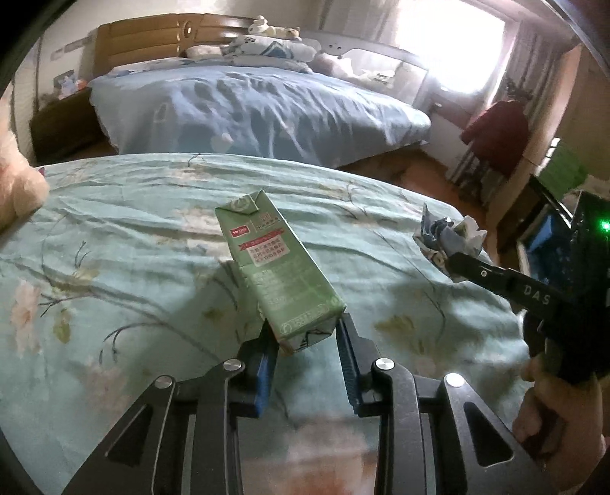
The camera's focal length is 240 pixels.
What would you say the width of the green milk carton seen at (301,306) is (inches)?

Roughly 1.2 in.

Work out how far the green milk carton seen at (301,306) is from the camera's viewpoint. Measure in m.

Roughly 0.091 m.

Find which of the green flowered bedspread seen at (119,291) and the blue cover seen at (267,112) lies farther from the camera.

The blue cover.

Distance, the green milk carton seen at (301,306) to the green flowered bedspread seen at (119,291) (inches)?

Roughly 4.7 in.

